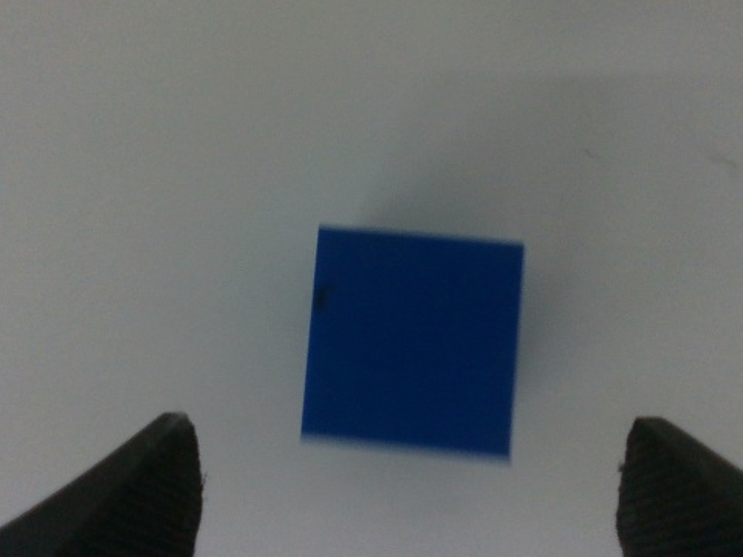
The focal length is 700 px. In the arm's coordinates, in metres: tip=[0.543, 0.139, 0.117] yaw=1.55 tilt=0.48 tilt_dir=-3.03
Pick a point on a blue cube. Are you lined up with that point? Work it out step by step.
Blue cube: pixel (414, 317)
Spot straight below the gripper: (409, 442)
Error right in the picture ≈ 0.001 m
Error up in the picture ≈ 0.029 m
Picture right, in the arm's axes = (cos(yaw), sin(yaw)) = (cos(1.55), sin(1.55)) = (0.021, 1.000)
Picture up, in the arm's axes = (-sin(yaw), cos(yaw)) = (-1.000, 0.021)
Move = error right × picture right + error up × picture up = 0.001 × (0.021, 1.000) + 0.029 × (-1.000, 0.021) = (-0.029, 0.002) m
Target = tip + move = (0.543, 0.139) + (-0.029, 0.002) = (0.514, 0.141) m
Distance to move = √((-0.029)² + 0.002²) = 0.029 m
Lined up (within 0.02 m)? 0.029 ≥ 0.02, so no
